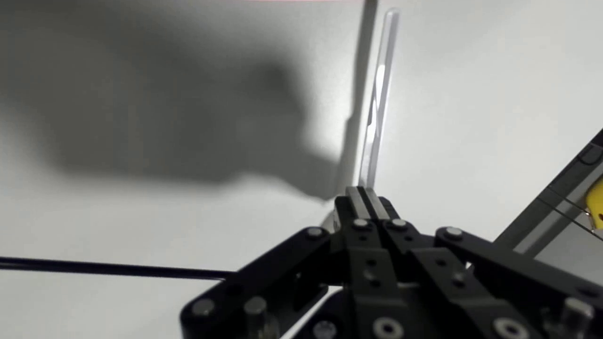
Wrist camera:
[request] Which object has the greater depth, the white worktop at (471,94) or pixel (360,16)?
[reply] The white worktop at (471,94).
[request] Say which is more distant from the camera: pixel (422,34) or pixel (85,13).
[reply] Pixel (422,34).
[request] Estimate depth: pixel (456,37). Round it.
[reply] 6 inches.
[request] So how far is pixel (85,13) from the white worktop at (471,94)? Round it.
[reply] 7 inches.
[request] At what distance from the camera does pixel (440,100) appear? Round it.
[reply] 7 inches.
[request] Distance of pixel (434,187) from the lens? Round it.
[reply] 8 inches.
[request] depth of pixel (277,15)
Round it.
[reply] 5 inches.
